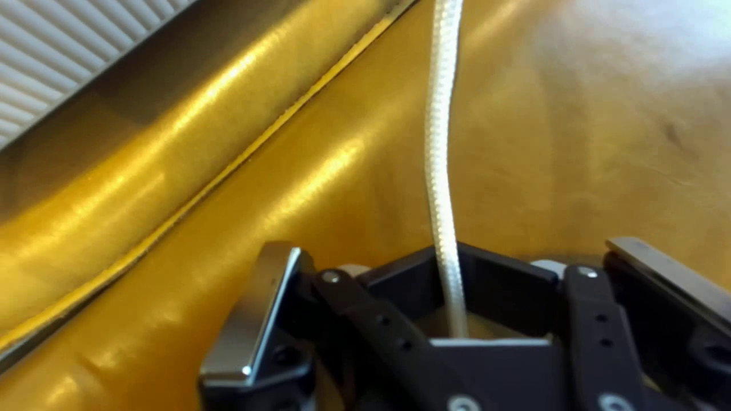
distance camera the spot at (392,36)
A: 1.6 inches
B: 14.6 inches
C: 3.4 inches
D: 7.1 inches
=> D
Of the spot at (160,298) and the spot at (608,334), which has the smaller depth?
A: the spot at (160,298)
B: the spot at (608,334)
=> B
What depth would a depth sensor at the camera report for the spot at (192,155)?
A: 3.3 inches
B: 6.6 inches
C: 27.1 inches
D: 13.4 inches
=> B
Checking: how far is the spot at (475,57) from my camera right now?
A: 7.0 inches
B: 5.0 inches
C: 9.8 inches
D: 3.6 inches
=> A
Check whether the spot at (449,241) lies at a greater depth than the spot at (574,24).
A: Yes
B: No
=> B
